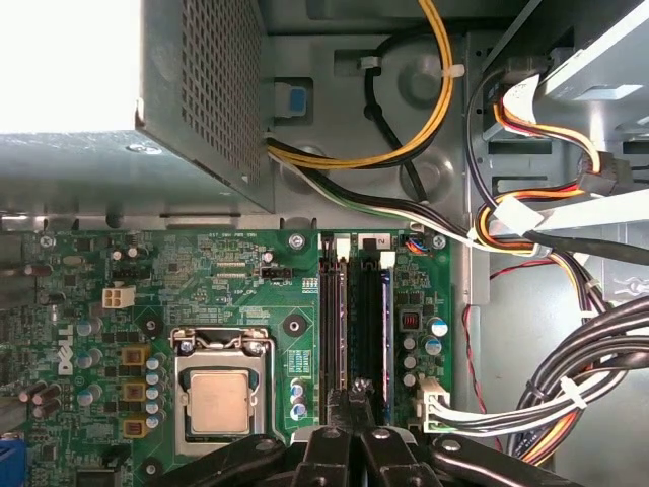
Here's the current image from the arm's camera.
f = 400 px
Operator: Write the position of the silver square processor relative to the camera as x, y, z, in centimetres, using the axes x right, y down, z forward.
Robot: (-5.2, 7.7, 20.2)
